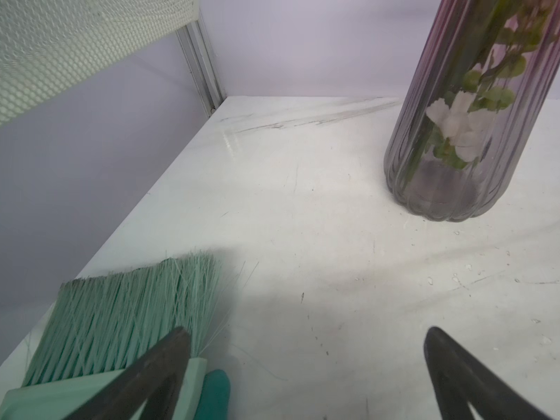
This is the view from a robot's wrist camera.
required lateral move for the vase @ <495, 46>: right
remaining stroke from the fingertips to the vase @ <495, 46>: 9.2cm
